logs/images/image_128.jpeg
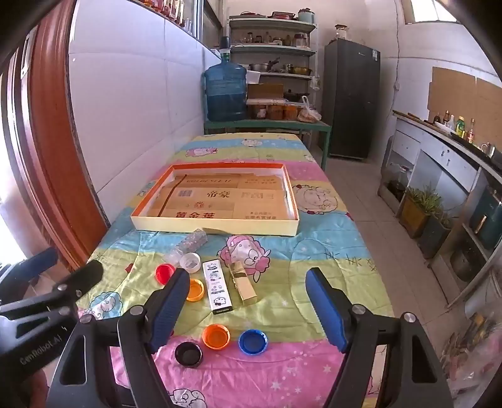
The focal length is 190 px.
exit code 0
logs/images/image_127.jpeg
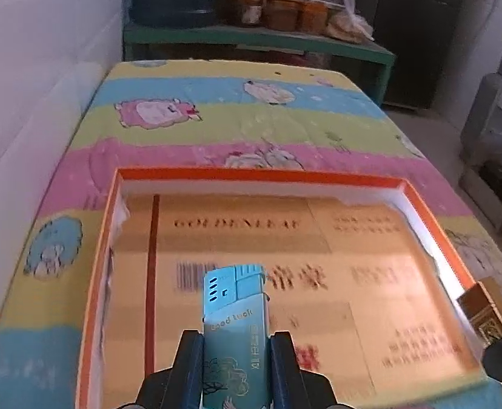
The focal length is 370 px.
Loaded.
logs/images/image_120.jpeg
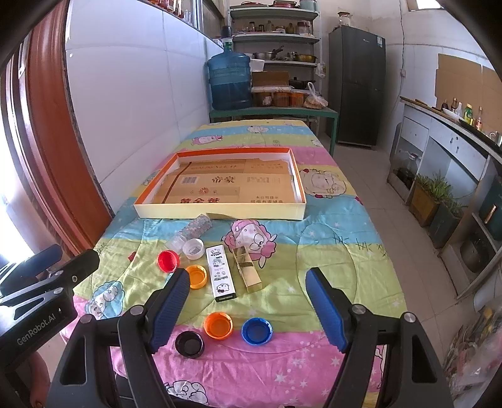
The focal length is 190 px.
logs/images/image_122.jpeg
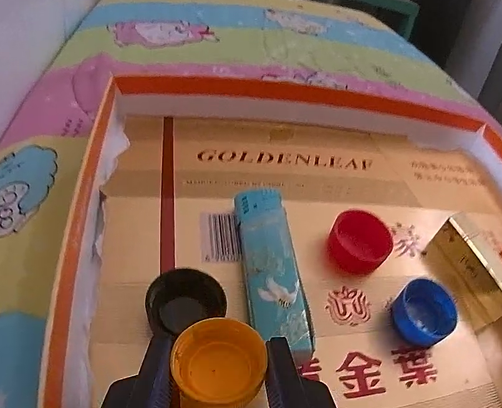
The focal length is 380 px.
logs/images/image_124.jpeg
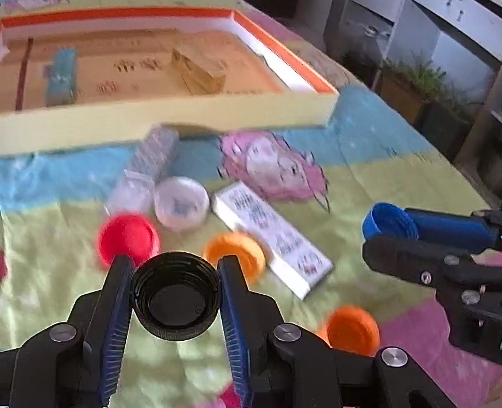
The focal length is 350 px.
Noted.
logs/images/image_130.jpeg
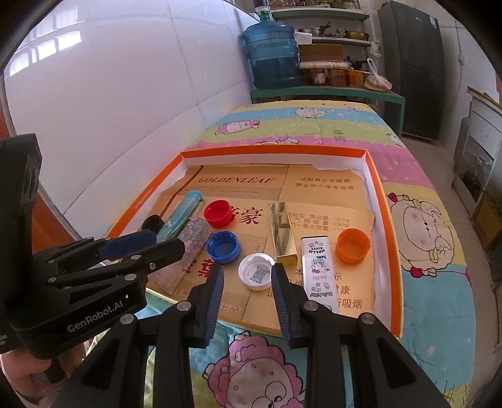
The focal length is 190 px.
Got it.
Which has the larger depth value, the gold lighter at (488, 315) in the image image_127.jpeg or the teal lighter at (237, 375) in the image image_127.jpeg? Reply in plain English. The gold lighter is farther.
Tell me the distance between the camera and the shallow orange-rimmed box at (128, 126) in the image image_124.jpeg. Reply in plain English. Somewhere near 221 millimetres.
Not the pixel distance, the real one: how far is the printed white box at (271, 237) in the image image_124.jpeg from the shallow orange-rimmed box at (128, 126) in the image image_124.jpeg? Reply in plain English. Around 119 millimetres.
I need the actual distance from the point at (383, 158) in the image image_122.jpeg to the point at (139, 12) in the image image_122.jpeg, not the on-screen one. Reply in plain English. The distance is about 384 millimetres.
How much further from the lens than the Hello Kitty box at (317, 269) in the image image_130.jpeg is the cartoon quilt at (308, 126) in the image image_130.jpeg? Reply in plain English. Roughly 238 millimetres.
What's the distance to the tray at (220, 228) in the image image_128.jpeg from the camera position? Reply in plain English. That's 310 millimetres.
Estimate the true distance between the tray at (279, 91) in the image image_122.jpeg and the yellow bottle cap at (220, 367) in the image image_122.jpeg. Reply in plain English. About 188 millimetres.
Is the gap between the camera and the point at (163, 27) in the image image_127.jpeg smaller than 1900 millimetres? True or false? true
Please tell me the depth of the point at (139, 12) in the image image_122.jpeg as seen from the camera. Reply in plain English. Close to 457 millimetres.
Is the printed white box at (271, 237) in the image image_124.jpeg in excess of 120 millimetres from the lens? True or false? true
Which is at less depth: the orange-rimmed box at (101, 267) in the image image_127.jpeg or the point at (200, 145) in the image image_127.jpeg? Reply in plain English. Closer: the orange-rimmed box at (101, 267) in the image image_127.jpeg
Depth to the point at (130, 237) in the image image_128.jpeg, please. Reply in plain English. Approximately 312 millimetres.
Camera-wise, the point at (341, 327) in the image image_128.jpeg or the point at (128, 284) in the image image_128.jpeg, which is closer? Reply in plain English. The point at (341, 327) in the image image_128.jpeg sits closer.
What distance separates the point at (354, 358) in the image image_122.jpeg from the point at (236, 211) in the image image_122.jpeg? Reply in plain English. roughly 84 millimetres
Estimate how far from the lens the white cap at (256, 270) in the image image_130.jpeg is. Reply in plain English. It's roughly 157 millimetres from the lens.
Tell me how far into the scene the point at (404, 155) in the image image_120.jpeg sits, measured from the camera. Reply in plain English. I'd estimate 1098 millimetres.
